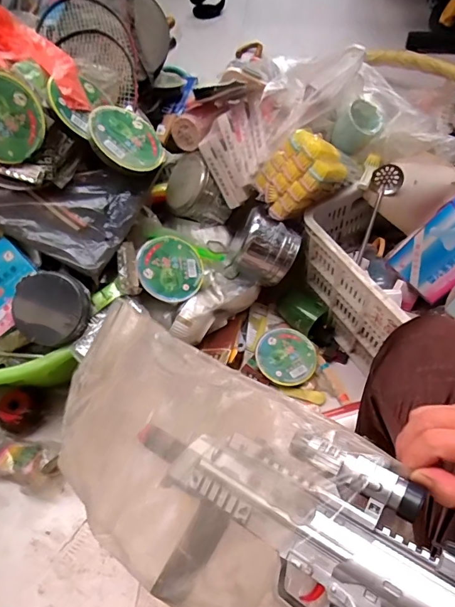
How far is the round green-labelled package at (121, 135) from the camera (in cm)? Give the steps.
Edges: (88, 120), (164, 158)
Real size ≈ 16.1 cm
Size in the image = √((164 - 88)² + (158 - 120)²) = 85 px
Focal length ≈ 410 px
Depth = focal length × real size / size in the image = 410 × 16.1 / 85 = 77.7 cm
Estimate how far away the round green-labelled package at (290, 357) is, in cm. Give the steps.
Edges: (254, 357), (318, 357)
Real size ≈ 14.3 cm
Size in the image = 318 - 254 = 64 px
Depth = focal length × real size / size in the image = 410 × 14.3 / 64 = 91.6 cm
